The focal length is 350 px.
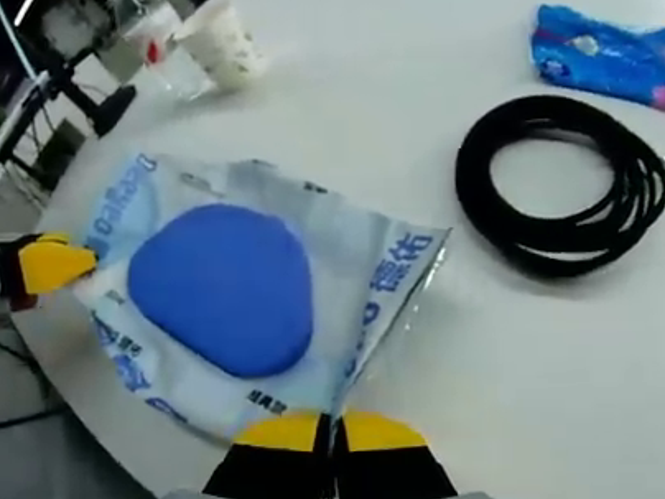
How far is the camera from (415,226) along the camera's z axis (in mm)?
134

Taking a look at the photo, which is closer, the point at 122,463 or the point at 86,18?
the point at 122,463

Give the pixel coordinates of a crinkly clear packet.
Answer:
[254, 310]

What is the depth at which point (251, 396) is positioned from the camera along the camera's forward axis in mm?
129

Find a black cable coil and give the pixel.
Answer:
(563, 185)

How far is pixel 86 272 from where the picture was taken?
172 mm

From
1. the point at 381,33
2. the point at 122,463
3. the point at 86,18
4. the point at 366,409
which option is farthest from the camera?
the point at 86,18

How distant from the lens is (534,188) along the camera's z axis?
6.14 inches

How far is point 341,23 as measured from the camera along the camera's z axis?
312mm

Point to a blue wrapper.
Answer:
(604, 61)

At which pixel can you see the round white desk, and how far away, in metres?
[567, 376], 0.113 metres

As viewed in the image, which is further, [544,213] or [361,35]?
[361,35]

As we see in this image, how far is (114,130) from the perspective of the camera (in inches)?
16.74

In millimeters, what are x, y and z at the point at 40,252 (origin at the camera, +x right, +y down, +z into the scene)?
(-164, 3, 145)

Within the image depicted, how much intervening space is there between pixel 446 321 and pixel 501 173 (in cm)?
8.5

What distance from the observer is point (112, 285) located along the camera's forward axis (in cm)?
17.7

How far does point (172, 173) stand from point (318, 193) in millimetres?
101

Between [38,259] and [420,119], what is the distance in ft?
0.807

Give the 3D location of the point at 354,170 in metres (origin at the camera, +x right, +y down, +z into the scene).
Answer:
(0.014, -0.047, 0.206)

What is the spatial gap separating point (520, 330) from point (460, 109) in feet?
0.460

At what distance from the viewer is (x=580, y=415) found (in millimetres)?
103
